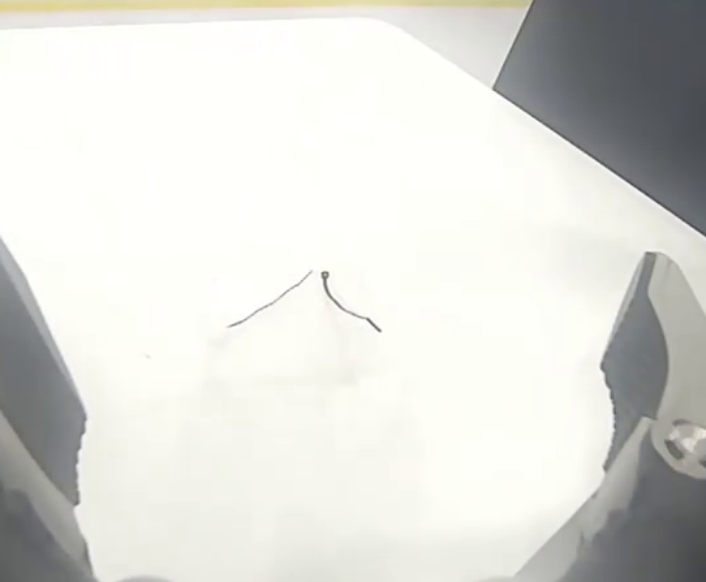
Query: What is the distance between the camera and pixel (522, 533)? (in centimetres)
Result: Estimated at 33.6 cm.
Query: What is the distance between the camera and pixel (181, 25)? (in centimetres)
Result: Estimated at 65.5 cm.
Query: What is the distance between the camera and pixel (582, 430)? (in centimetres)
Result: Estimated at 40.2 cm.
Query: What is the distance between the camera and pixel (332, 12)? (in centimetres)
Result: Estimated at 281.6 cm.
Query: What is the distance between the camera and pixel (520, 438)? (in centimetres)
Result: Estimated at 38.3 cm.
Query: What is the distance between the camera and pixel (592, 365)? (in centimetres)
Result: Estimated at 44.8 cm.
